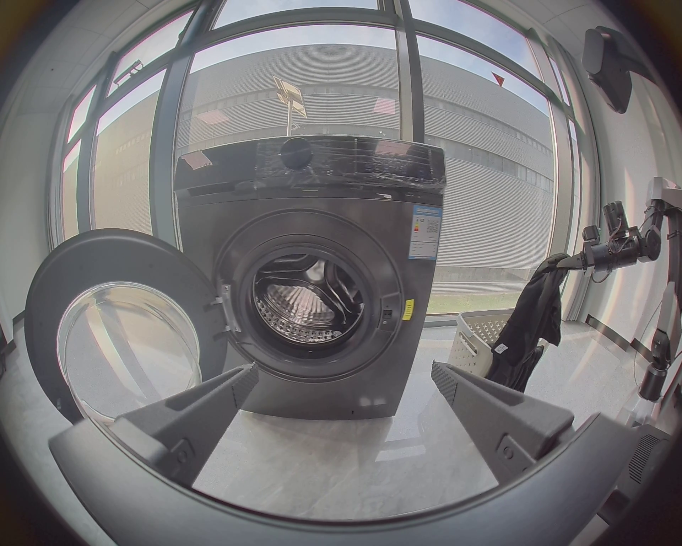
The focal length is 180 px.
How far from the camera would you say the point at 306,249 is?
0.365 metres

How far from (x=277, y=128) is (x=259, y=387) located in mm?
1193

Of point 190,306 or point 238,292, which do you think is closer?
point 190,306

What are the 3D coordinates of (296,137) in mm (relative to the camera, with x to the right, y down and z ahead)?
(-82, -254, 293)

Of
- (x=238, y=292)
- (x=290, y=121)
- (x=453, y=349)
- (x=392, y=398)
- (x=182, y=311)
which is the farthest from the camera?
(x=290, y=121)

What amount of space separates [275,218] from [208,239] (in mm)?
165

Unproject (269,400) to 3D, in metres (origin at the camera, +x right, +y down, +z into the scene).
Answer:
(-0.234, 0.420, 0.511)

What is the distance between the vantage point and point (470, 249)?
1.052 metres

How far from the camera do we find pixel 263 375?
0.471 metres

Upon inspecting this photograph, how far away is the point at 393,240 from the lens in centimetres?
35.9

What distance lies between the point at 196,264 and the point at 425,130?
1058mm

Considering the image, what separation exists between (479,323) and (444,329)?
50.4cm

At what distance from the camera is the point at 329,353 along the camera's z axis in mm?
466

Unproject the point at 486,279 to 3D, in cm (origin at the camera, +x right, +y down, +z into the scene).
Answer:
(106.5, 4.9, 113.3)

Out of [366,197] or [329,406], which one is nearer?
[366,197]

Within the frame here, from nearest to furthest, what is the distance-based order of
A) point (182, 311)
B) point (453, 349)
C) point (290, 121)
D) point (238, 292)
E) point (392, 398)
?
point (182, 311) < point (238, 292) < point (392, 398) < point (453, 349) < point (290, 121)

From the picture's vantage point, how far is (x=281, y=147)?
29.2 centimetres

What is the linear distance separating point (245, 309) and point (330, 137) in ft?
1.367

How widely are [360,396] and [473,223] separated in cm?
115.7

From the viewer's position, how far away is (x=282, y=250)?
1.195 feet

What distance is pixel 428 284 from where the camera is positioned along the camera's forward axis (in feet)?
1.288

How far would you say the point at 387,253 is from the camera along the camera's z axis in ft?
1.206

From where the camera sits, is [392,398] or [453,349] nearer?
[392,398]
